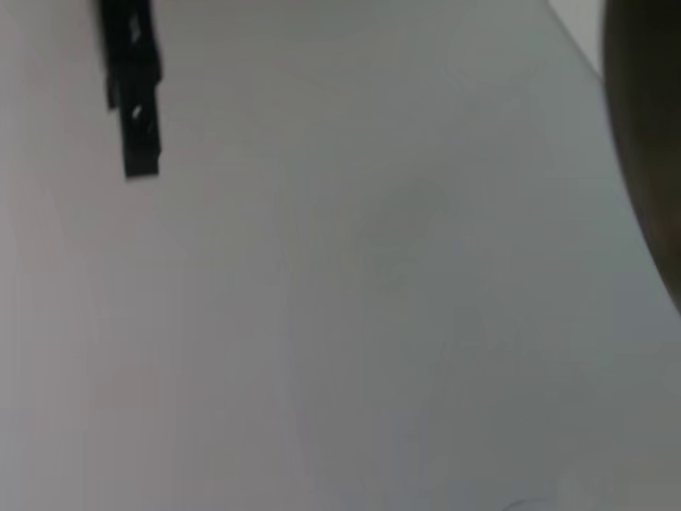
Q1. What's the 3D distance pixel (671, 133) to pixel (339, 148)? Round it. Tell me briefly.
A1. About 0.27 m apart.

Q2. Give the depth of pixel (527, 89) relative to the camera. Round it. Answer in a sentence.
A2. That's 0.51 m.

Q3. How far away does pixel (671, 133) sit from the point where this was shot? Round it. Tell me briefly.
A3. Roughly 0.26 m from the viewpoint.

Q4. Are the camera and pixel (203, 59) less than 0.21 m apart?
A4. no

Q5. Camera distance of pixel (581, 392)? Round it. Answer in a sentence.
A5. That's 0.45 m.

